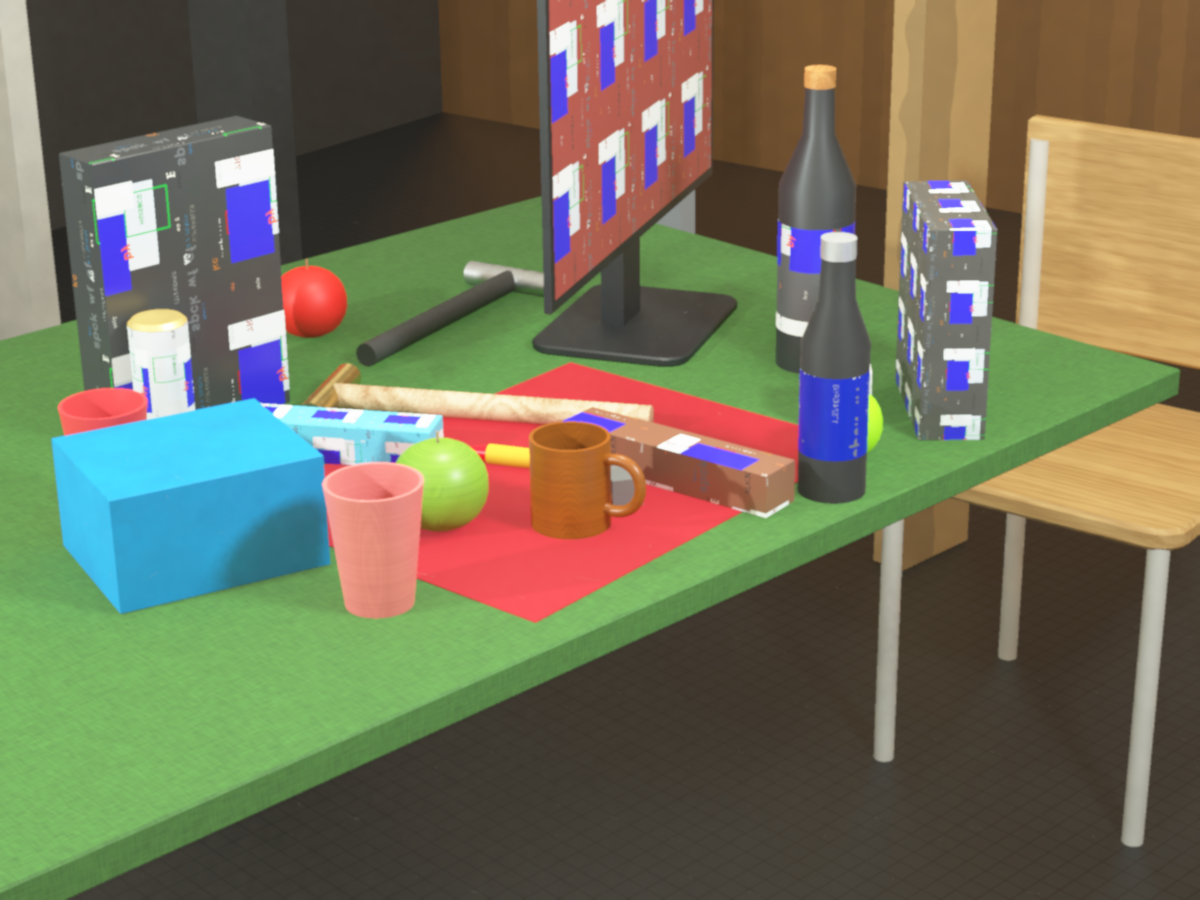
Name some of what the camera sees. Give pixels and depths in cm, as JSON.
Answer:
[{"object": "can", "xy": [161, 361], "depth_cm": 198.7}, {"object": "mug", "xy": [576, 480], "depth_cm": 184.4}]

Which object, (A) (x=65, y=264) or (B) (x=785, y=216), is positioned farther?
(A) (x=65, y=264)

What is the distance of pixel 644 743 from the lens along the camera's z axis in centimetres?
321.9

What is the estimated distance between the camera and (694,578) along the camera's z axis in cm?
179.4

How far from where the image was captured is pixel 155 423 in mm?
1855

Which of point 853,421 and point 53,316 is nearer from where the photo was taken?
point 853,421

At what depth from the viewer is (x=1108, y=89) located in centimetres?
545.8

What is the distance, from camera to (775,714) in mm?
3294

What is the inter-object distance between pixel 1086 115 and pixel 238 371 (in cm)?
380.9

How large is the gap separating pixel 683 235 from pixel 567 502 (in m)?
0.888

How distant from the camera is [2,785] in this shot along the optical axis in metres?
1.507

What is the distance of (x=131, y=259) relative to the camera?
2.000 meters

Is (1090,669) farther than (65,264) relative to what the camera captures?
No

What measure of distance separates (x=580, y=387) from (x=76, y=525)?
575 mm

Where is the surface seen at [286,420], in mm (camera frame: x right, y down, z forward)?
(-285, -27, 2021)

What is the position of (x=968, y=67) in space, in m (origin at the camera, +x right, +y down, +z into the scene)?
(0.578, -0.600, 3.492)

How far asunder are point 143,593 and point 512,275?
82.3cm

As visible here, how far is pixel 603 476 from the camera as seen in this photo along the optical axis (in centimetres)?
185.8
